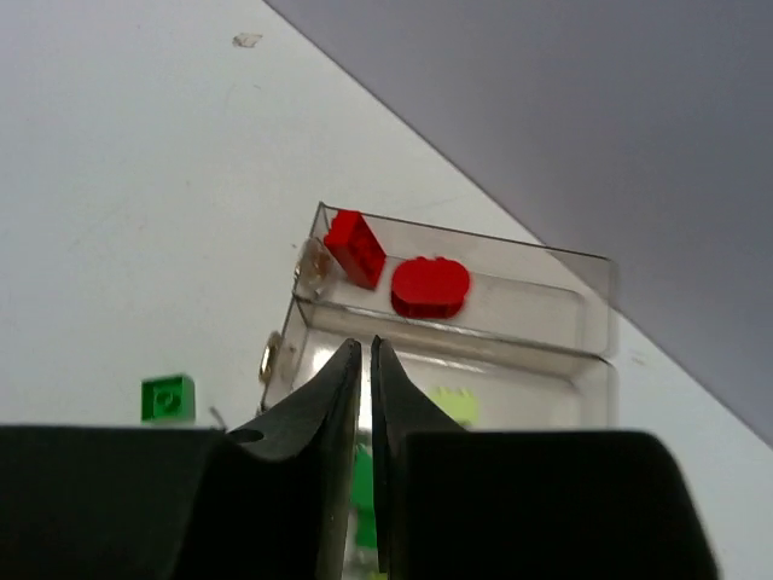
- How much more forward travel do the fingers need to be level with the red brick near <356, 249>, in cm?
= 17.5
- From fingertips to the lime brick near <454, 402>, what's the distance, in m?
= 0.202
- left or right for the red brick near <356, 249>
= left
